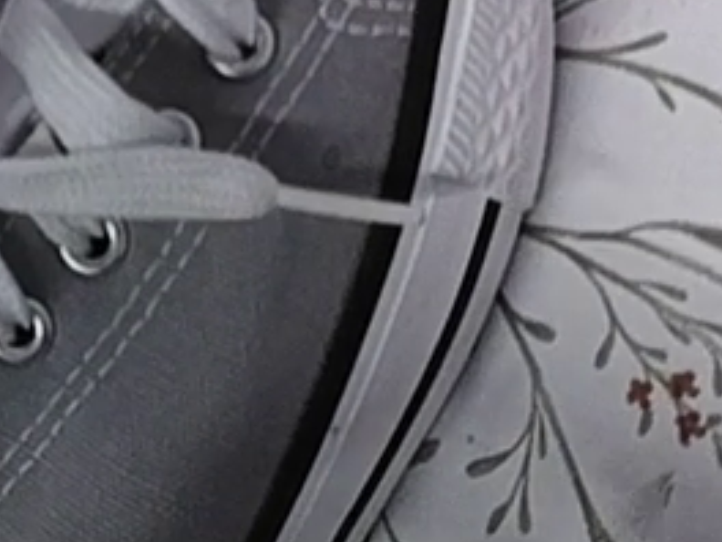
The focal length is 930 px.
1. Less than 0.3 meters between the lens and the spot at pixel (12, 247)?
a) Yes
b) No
a) Yes
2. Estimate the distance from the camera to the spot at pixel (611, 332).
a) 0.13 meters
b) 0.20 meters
a) 0.13 meters
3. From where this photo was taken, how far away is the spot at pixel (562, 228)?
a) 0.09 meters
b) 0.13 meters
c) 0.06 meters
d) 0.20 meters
b) 0.13 meters
